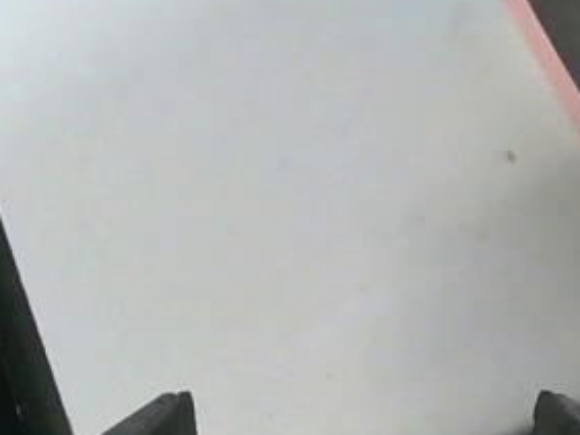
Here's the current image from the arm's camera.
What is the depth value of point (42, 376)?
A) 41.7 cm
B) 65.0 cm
A

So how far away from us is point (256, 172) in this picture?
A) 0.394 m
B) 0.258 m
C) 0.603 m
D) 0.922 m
A

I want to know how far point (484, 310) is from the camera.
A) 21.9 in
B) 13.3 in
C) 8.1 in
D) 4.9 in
B

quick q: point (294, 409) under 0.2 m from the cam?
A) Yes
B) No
B

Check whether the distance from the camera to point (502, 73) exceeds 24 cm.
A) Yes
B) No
A

